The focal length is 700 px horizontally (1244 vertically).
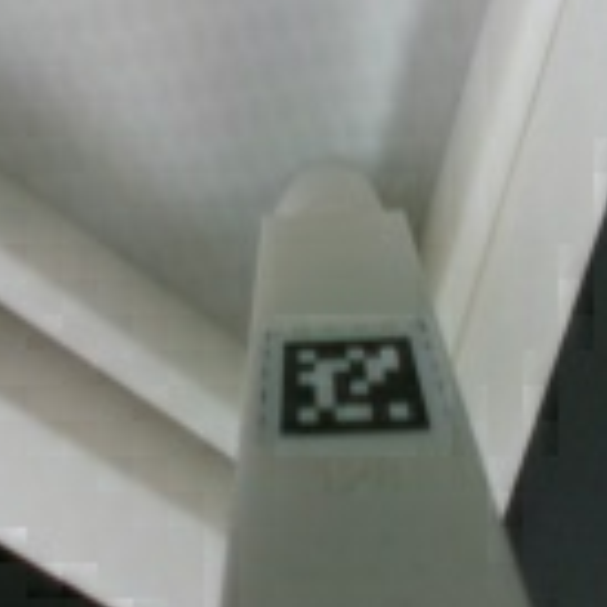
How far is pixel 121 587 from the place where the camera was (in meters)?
0.166

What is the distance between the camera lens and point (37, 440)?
0.530 feet

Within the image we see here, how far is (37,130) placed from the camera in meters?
0.175

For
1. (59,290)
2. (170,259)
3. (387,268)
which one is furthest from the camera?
(170,259)

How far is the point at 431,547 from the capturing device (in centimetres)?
7.5

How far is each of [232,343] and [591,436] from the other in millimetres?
99

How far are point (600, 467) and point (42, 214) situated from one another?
0.501 ft

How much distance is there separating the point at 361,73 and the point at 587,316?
71 mm

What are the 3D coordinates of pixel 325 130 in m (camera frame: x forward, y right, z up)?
(0.174, 0.006, 0.024)

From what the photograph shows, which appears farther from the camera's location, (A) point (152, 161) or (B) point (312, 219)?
(A) point (152, 161)

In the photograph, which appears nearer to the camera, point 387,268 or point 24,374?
point 387,268

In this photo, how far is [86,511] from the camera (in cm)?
16.4

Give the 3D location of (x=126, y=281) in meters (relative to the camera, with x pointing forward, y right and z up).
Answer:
(0.176, -0.044, 0.003)

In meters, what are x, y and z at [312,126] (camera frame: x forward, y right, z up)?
(0.174, 0.002, 0.025)

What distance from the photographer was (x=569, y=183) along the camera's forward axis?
0.149 meters

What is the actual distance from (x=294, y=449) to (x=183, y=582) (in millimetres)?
83

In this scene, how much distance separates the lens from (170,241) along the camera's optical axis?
18.0 centimetres

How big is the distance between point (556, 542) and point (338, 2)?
0.105 metres

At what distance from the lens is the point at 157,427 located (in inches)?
6.52

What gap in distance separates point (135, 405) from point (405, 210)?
0.072 metres

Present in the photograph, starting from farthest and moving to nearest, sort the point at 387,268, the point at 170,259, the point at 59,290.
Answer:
the point at 170,259 > the point at 59,290 > the point at 387,268

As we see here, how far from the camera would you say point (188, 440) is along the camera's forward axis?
0.166m

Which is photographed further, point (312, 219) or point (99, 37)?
point (99, 37)
